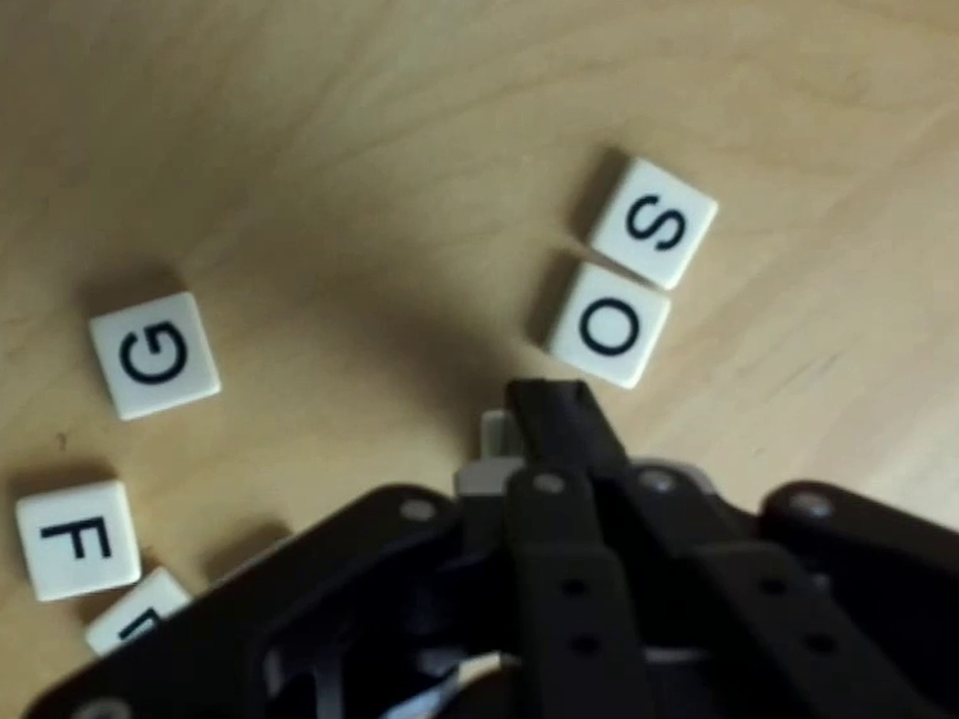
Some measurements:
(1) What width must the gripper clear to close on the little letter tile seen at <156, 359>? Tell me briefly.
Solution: The little letter tile seen at <156, 359>: about 1.9 cm.
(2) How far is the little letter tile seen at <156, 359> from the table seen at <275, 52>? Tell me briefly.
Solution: 5.8 cm
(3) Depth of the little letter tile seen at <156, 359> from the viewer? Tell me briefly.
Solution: I'd estimate 16.4 cm.
